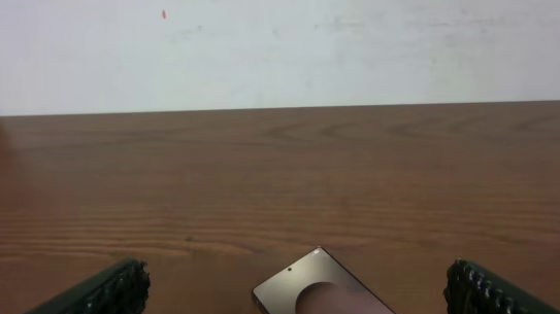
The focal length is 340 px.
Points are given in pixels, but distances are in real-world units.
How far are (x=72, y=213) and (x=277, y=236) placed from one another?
0.782ft

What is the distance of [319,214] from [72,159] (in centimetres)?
37.2

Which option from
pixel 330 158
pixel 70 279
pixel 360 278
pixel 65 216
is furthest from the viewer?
pixel 330 158

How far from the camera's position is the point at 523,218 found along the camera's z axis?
0.336 m

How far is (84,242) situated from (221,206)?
0.461 ft

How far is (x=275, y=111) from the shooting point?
607 mm

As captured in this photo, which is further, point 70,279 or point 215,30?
point 215,30

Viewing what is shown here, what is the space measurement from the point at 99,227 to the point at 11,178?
0.192 metres

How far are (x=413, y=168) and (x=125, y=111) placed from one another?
51.2cm

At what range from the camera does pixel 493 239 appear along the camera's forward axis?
314 millimetres

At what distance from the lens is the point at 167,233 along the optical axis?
0.353 metres

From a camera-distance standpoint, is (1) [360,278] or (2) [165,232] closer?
(1) [360,278]

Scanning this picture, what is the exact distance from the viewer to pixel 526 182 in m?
0.387

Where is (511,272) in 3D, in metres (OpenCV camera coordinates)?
(0.204, 0.102, 0.280)

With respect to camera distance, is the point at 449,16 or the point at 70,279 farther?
the point at 449,16

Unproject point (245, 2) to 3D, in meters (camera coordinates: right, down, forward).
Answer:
(-0.053, -0.243, 0.531)

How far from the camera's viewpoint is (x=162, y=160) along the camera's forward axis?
0.481 m

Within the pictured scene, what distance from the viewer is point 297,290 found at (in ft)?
0.884

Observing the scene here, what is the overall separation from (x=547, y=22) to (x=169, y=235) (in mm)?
663

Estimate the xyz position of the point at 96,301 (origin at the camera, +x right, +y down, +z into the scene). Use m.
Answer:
(-0.043, 0.034, 0.080)

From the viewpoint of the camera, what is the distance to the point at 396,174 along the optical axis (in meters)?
0.418

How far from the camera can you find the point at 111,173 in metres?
0.459

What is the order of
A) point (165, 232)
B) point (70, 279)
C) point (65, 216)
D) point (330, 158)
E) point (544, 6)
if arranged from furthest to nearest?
point (544, 6)
point (330, 158)
point (65, 216)
point (165, 232)
point (70, 279)
